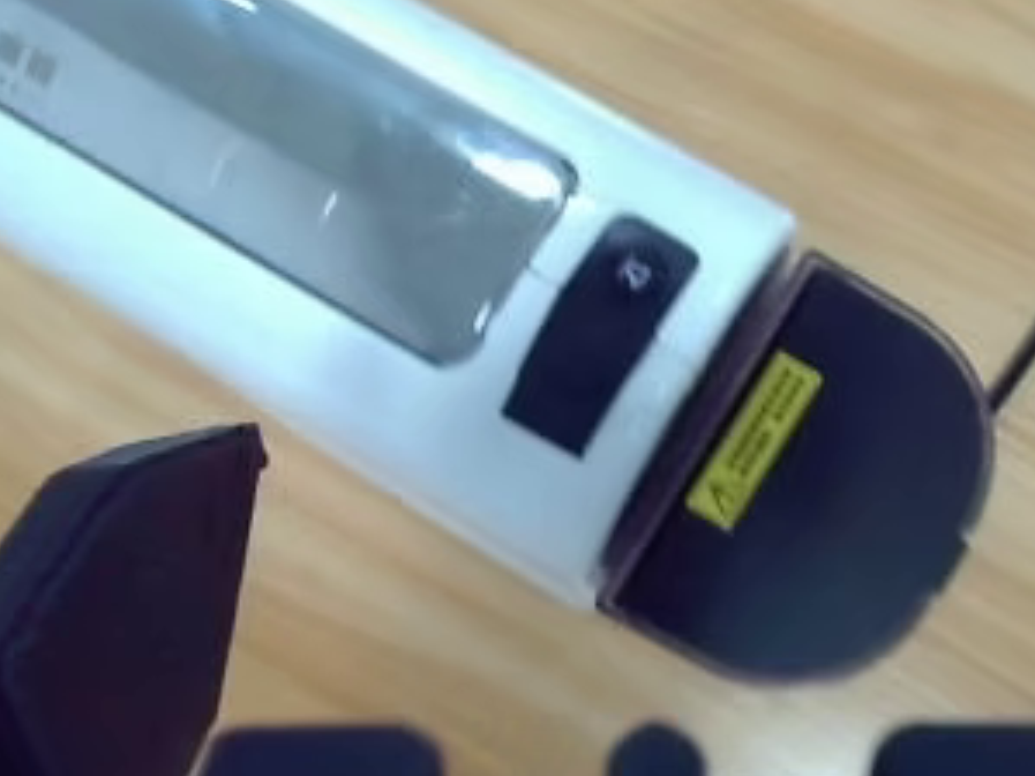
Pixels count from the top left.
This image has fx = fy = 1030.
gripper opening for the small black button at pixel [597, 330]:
0.021m.
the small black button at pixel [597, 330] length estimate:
0.048m.
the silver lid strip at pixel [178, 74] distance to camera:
0.209m.
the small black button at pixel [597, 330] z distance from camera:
0.204m.
